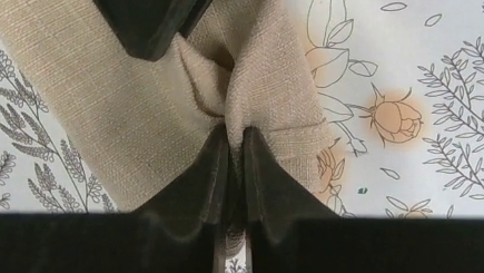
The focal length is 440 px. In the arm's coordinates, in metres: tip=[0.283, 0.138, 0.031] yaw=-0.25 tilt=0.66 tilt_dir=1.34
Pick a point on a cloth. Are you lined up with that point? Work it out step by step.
Cloth: at (138, 117)
Where the gripper would land, going straight down: (239, 122)
Gap right in the picture ≈ -0.033 m
Gap up in the picture ≈ 0.008 m
Picture right, in the arm's axes = (cos(yaw), sin(yaw)) = (cos(-0.25), sin(-0.25)) = (0.969, -0.247)
Picture up, in the arm's axes = (-sin(yaw), cos(yaw)) = (0.247, 0.969)
Move = gap right × picture right + gap up × picture up = -0.033 × (0.969, -0.247) + 0.008 × (0.247, 0.969) = (-0.030, 0.016) m
Goal = tip + move = (0.283, 0.138) + (-0.030, 0.016) = (0.253, 0.154) m
Distance to move = √((-0.030)² + 0.016²) = 0.034 m
Lined up (within 0.02 m)? 0.034 ≥ 0.02, so no
